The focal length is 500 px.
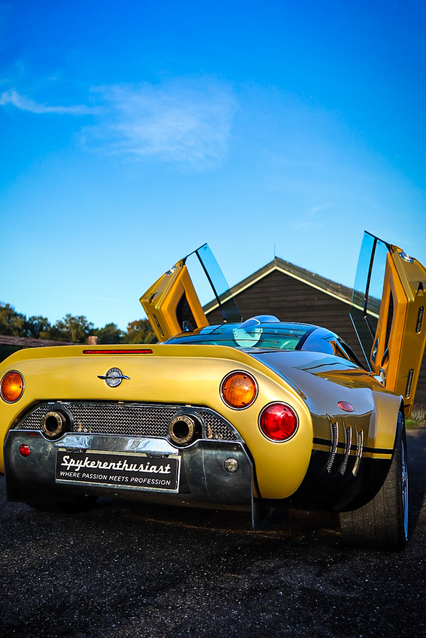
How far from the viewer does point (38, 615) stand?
1805 mm

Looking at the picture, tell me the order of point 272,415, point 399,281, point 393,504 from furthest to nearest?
point 399,281, point 393,504, point 272,415

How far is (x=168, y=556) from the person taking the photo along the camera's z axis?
248cm

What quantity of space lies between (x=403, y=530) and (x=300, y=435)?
3.46 ft

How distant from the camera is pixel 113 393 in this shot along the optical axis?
2.37 m

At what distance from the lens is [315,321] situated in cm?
1646

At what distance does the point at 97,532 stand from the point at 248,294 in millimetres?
14672

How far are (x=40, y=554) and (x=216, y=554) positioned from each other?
890mm

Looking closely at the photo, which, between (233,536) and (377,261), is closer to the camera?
(233,536)

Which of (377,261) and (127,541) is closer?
(127,541)

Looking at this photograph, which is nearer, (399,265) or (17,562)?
(17,562)

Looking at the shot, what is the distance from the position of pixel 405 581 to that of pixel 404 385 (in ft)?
8.40

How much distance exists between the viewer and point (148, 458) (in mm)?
2261

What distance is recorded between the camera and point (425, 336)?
4677 millimetres

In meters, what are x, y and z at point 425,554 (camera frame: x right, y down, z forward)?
(1.15, 1.28, 2.73)

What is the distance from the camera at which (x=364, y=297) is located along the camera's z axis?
5438 mm

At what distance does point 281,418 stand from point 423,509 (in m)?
2.42

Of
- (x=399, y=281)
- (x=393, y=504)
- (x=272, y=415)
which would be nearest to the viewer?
(x=272, y=415)

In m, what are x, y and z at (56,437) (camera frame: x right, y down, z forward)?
(-0.77, 0.58, 2.43)

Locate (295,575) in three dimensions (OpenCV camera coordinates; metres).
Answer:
(0.38, 1.19, 2.32)

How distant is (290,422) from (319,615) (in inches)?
28.9

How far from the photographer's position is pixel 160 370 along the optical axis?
2.30m

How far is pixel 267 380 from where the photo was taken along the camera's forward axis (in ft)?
7.06
